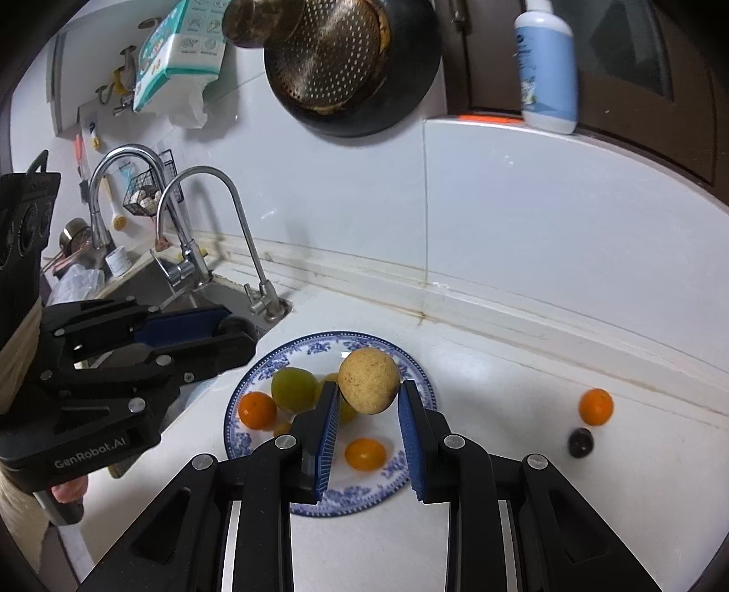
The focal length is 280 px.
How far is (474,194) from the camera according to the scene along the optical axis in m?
0.256

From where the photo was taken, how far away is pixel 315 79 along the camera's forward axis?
213 mm

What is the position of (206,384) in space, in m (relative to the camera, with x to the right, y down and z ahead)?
(-0.215, 0.095, 0.320)

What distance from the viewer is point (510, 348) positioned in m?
0.315

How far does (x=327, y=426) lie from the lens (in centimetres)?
9.2

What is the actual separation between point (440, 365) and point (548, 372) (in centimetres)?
13.4

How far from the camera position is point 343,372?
11.9 cm

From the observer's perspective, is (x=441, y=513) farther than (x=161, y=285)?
No

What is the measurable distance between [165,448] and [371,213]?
0.389 m

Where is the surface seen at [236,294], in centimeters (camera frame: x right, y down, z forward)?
(-25.5, -3.6, 50.3)

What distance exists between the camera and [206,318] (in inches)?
5.71

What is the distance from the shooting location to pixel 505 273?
0.950 ft

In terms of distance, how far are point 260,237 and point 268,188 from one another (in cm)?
11.6

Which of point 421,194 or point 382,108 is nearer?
point 382,108

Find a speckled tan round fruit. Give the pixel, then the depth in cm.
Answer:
(369, 380), 11.3 cm

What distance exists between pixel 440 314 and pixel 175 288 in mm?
611

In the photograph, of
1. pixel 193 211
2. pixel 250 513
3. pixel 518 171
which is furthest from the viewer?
pixel 193 211

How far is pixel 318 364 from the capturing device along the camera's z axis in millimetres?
322
